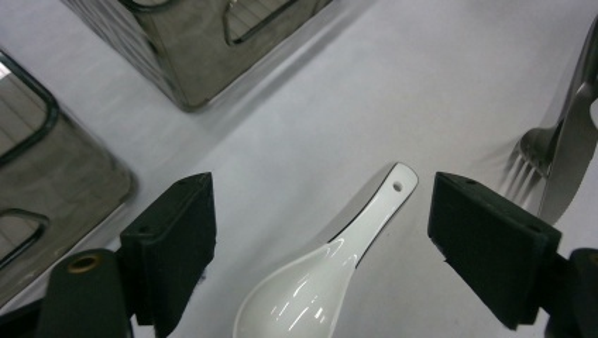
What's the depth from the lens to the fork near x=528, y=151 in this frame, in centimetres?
It's about 19.6cm away.
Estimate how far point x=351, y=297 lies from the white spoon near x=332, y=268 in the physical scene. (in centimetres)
Just about 1.9cm.
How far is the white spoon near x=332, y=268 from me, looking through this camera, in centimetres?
Close to 15.8cm.
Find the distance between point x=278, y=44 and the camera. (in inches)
Maybe 7.8in.
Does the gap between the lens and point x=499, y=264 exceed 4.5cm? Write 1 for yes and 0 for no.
1
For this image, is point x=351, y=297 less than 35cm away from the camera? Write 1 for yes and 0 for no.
1
